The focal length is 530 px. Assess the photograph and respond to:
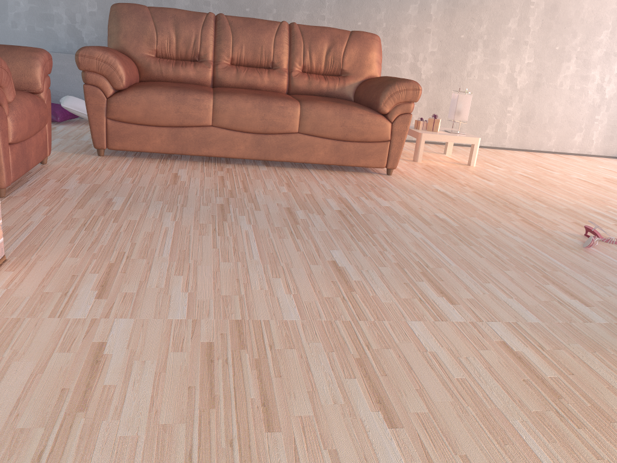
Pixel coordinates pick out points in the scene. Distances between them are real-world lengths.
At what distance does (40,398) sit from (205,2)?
435 cm

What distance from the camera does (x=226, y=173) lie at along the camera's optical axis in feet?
10.7

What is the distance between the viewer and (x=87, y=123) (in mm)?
4521

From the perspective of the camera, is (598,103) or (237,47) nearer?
(237,47)

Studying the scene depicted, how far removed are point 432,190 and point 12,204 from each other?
237cm

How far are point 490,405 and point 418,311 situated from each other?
481 mm

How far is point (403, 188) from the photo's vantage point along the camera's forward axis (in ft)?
11.1

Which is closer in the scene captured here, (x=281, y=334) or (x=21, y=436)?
(x=21, y=436)

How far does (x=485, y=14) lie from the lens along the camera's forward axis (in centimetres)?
522

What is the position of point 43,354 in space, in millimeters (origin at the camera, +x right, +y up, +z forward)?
(-634, -293, 1277)

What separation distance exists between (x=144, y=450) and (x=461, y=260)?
1564mm

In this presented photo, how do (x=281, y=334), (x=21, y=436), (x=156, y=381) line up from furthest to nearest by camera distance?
(x=281, y=334) → (x=156, y=381) → (x=21, y=436)

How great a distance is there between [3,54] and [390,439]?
273 centimetres

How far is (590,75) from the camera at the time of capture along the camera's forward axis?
5.62 metres

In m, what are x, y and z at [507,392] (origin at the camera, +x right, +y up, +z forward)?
(0.49, -0.40, 1.33)

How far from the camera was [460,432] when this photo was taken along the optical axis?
1162 mm

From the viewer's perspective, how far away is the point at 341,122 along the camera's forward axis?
352 cm

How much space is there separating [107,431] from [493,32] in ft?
17.5

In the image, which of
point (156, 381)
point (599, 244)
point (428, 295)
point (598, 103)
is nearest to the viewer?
point (156, 381)

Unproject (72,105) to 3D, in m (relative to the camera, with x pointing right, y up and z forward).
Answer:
(-1.91, 1.02, 4.32)

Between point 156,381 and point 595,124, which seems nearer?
point 156,381

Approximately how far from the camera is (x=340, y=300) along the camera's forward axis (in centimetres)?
173

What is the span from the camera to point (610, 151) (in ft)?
19.5
